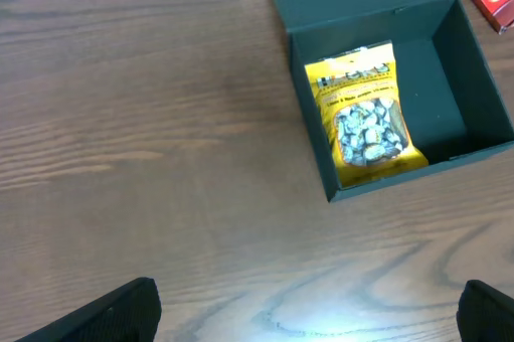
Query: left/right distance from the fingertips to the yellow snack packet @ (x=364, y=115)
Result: Best guess: 2.7 in to the right.
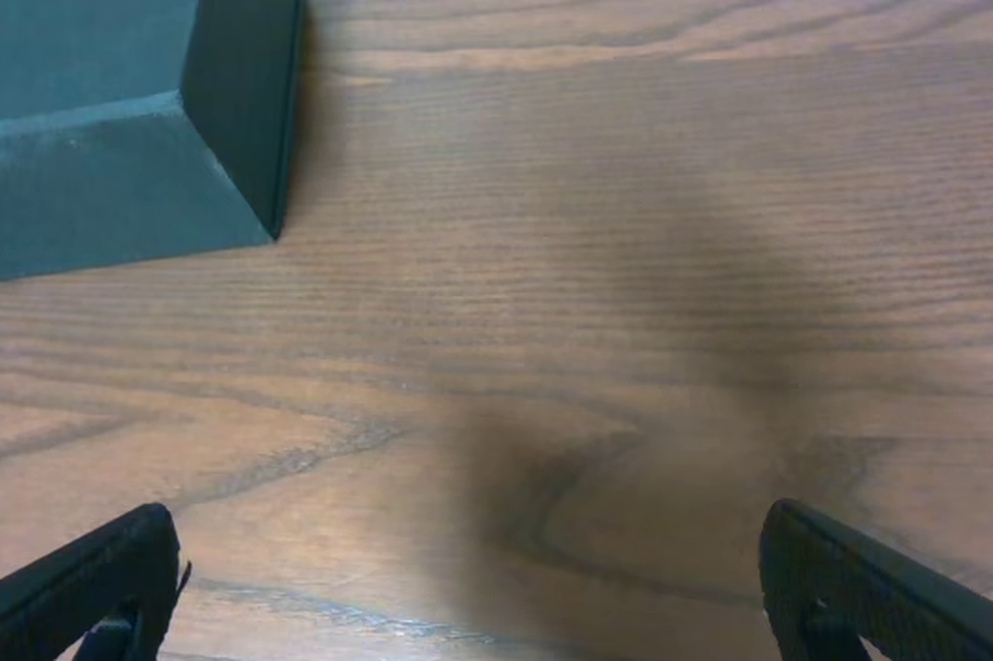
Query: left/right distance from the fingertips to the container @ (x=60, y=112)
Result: Best guess: 5.3 in to the left.
